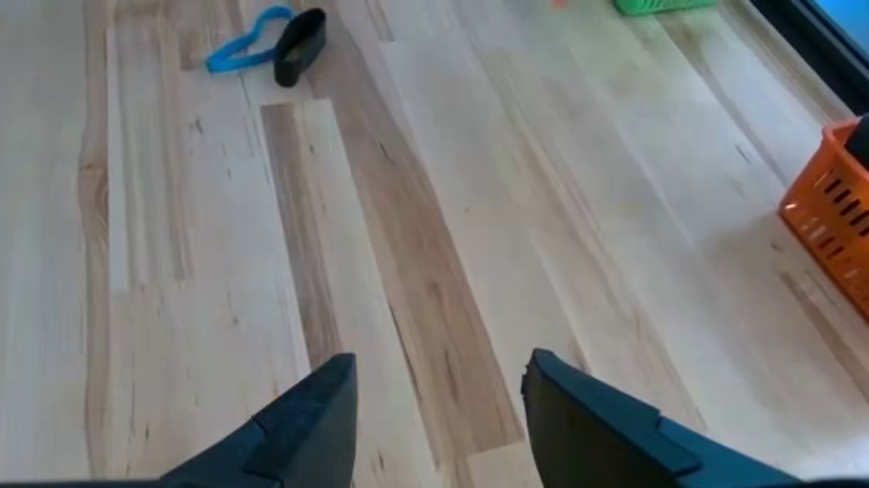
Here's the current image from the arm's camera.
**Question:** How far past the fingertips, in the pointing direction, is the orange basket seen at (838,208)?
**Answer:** 0.174 metres

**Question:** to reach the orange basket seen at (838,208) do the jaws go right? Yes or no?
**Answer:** yes

